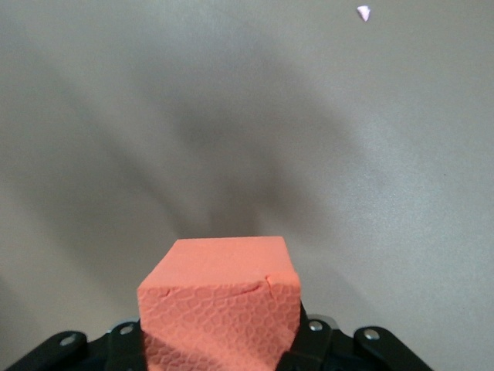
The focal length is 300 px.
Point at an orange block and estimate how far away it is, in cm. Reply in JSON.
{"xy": [220, 299], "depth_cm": 10.6}
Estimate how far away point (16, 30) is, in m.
0.26
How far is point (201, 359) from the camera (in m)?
0.11
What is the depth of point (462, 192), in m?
0.20
